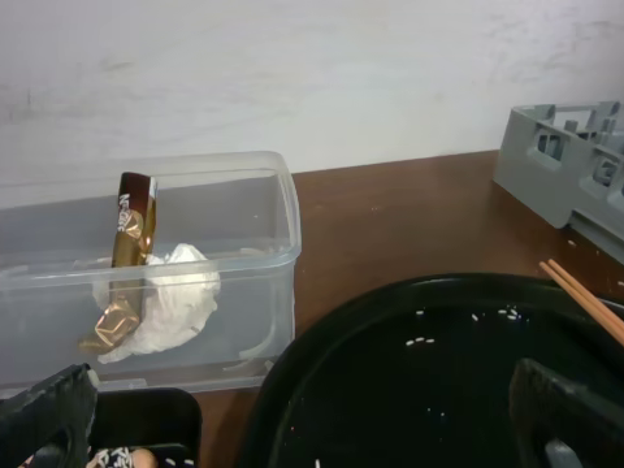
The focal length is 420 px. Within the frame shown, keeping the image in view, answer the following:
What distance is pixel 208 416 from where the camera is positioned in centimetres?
27.7

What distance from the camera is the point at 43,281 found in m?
0.239

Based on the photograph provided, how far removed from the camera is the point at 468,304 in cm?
36.6

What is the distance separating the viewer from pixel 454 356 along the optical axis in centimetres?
31.8

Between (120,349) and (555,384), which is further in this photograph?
(120,349)

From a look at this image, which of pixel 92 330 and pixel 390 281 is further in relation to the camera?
pixel 390 281

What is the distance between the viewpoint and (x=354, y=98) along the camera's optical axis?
614 millimetres

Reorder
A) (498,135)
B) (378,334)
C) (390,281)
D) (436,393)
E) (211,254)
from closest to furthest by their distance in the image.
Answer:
(436,393)
(378,334)
(390,281)
(211,254)
(498,135)

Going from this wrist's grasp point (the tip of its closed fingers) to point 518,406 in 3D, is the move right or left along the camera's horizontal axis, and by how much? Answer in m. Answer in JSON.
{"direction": "right", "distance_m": 0.048}

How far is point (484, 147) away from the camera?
0.716 metres

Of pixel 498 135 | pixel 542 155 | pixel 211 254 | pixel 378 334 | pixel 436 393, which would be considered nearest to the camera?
pixel 436 393

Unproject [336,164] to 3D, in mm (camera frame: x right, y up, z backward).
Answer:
(37, 108, -656)

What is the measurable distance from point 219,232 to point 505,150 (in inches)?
15.95

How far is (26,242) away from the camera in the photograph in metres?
0.422

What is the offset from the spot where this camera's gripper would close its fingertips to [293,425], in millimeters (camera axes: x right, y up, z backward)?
(-10, -88, -173)

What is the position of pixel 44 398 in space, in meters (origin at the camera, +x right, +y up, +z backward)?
(-0.049, -0.030, -0.076)

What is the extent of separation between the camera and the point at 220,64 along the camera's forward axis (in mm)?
544

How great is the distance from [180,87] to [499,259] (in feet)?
1.435

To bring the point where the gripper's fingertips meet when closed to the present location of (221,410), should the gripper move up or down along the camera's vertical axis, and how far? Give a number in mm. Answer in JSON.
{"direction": "down", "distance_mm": 84}

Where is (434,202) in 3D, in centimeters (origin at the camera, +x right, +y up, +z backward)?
(16.1, 4.2, -55.5)

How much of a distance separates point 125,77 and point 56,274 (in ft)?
1.200

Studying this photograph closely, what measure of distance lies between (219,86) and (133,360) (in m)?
0.389

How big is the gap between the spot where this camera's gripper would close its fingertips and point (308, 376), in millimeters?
214

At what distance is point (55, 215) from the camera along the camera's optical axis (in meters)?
0.414

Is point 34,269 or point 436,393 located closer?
point 436,393

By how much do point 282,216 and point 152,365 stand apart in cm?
14.3

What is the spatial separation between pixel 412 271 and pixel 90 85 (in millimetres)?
444
